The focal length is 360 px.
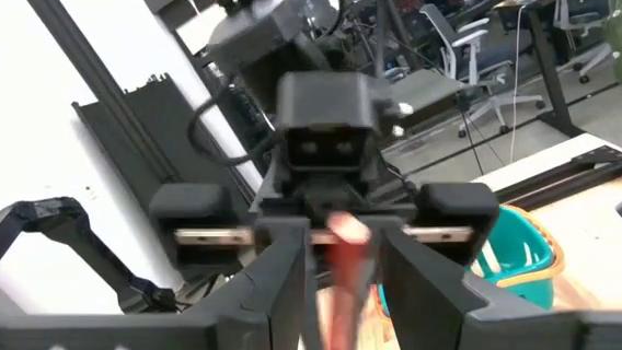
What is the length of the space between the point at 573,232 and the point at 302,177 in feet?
1.759

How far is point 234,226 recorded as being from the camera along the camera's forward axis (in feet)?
0.639

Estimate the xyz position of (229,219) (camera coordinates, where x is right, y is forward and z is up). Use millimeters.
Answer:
(-44, 193, -24)

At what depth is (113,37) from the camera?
10.752 ft

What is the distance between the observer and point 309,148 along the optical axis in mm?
178

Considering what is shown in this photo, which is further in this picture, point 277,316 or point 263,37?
point 263,37

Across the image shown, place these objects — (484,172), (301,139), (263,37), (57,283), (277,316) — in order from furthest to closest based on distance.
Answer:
1. (57,283)
2. (484,172)
3. (263,37)
4. (301,139)
5. (277,316)

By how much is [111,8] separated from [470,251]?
157.20 inches

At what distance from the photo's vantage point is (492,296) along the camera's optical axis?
2.51 inches

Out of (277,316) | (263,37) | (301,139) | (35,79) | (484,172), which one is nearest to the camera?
(277,316)

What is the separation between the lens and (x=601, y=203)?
1.830 ft

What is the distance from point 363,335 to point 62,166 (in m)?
3.031

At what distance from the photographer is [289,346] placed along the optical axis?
7.8 centimetres

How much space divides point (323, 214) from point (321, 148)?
37 mm

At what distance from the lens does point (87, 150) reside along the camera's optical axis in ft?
9.652

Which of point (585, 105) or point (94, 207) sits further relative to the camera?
point (94, 207)

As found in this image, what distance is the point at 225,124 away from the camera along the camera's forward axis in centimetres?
364.6

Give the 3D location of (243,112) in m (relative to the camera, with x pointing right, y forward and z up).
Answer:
(-0.701, 3.728, 0.657)

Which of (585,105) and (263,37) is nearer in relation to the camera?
(263,37)

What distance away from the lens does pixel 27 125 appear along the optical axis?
2.693 meters

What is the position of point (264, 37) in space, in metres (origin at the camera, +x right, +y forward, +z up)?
(-0.027, 0.205, 0.079)

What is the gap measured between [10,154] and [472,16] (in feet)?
12.617

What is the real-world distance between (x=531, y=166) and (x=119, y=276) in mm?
900
